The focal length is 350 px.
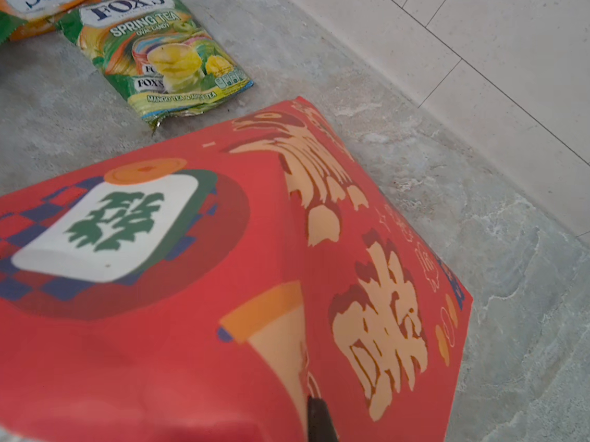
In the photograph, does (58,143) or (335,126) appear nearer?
(58,143)

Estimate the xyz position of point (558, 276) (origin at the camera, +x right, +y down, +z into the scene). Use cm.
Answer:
(35.7, 7.0, 46.5)

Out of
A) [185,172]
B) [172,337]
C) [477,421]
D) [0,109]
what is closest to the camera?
[172,337]

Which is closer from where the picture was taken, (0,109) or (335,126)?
(0,109)

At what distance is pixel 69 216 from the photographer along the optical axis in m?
0.116

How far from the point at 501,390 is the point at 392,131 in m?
0.307

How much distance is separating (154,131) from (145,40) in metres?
0.082

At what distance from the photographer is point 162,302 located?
9.0 cm

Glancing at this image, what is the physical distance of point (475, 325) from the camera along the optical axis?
39.1 cm

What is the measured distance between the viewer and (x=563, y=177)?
0.482 m

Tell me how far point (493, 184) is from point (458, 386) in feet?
0.882

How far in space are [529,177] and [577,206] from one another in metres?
0.078

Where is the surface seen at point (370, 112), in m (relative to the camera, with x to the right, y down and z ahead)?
(0.100, -0.134, 0.458)

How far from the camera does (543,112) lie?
0.439 m

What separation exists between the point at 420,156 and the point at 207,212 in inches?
15.82

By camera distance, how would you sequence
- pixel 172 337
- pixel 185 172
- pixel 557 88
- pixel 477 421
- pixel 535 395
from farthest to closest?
pixel 557 88 → pixel 535 395 → pixel 477 421 → pixel 185 172 → pixel 172 337

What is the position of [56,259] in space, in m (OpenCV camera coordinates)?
(-0.067, 0.010, 0.100)

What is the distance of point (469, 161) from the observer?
0.487m

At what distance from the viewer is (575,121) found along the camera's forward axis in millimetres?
427

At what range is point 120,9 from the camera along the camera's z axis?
0.353m

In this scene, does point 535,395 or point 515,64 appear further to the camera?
point 515,64

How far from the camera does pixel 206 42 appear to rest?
1.228ft

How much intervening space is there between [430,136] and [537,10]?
16.9 centimetres
